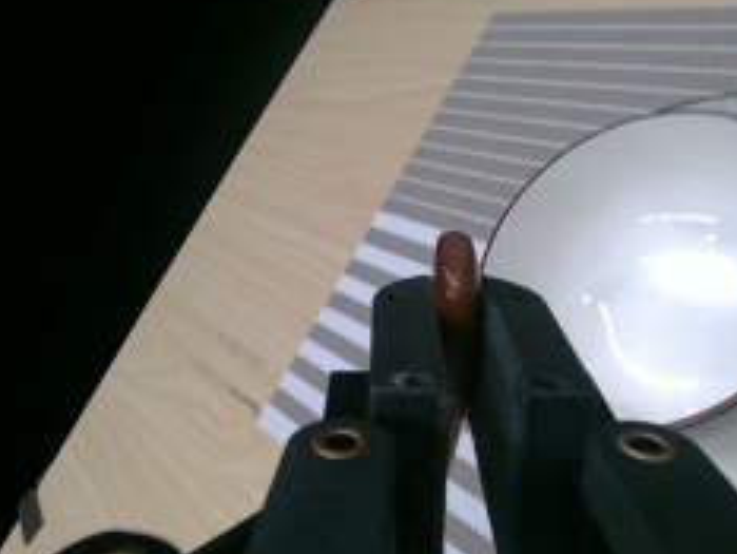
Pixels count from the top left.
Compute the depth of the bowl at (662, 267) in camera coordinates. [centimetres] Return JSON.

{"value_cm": 25.4}

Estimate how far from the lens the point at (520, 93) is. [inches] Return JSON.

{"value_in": 15.6}

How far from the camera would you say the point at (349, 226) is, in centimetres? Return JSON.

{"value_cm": 44.1}

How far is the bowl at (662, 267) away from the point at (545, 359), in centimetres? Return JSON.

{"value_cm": 19.6}

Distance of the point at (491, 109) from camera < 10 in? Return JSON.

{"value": false}

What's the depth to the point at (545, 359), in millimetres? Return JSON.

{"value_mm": 80}

